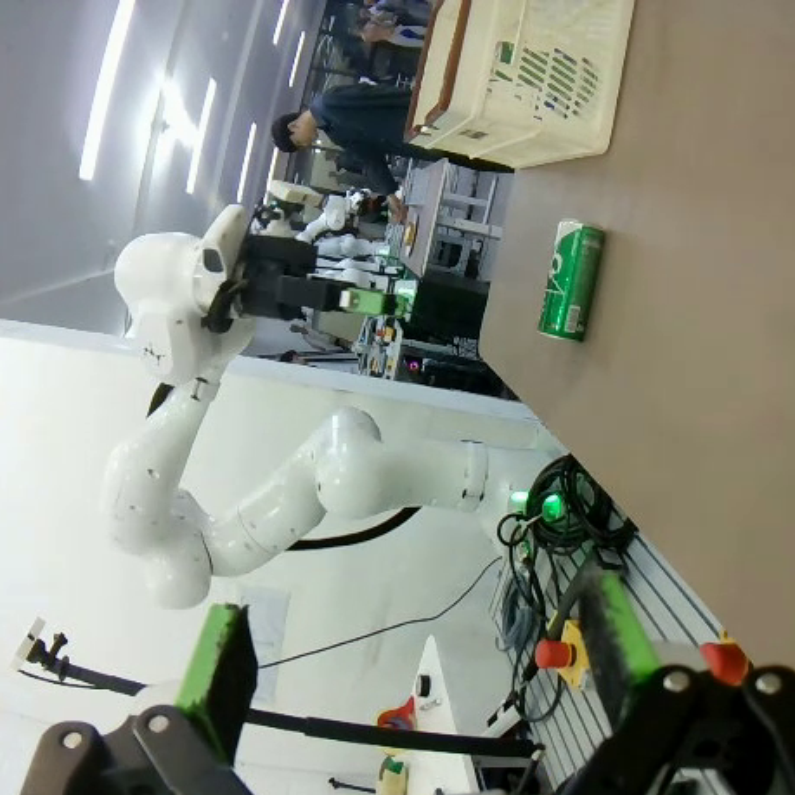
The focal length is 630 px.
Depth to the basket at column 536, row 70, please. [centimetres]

62.1 centimetres.

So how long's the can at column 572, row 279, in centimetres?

It measures roughly 13.2 centimetres.

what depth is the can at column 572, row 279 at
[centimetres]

Approximately 65.7 centimetres.

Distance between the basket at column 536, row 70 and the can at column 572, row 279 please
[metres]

~0.249 metres

